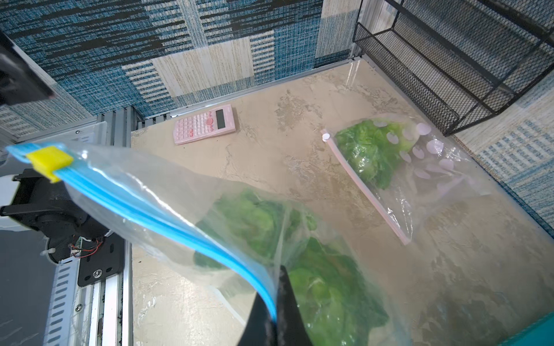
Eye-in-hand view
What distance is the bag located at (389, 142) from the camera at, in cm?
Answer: 35.7 cm
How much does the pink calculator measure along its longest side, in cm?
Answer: 15.5 cm
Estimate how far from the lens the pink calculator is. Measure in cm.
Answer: 49.2 cm
